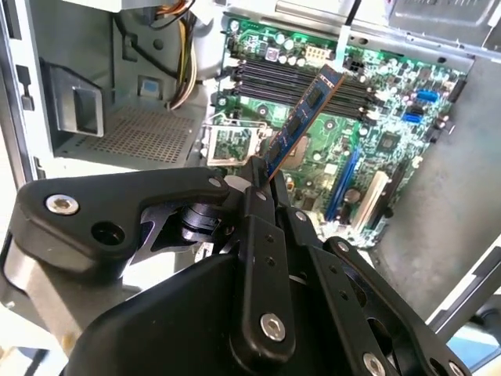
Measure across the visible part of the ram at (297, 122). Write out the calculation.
Physical size ~ 5.4 cm
Edges: (267, 166), (335, 70)
Size in the image = sqrt((335 - 267)**2 + (166 - 70)**2) = 118 px
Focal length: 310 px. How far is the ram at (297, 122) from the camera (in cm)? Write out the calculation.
Distance = focal length * physical size / size in the image = 310 * 5.4 / 118 = 14.2 cm
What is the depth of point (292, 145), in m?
0.144
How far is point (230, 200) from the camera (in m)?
0.120
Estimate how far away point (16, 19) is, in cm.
15.0
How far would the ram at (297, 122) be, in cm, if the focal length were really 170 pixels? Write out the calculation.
Distance = focal length * physical size / size in the image = 170 * 5.4 / 118 = 7.8 cm
